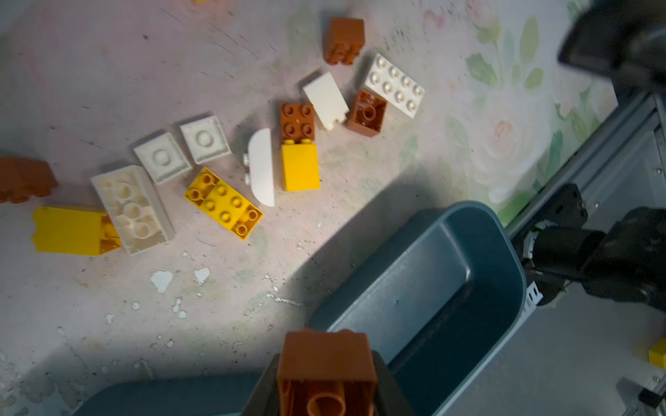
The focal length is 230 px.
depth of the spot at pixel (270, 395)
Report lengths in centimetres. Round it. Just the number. 7
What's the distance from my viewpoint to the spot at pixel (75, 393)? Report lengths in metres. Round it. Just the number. 0.22
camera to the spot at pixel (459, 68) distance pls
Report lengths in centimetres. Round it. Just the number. 28
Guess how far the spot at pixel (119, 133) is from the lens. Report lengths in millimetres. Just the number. 203
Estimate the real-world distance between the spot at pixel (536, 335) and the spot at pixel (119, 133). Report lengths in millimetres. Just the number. 603
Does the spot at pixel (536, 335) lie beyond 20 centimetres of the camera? Yes.
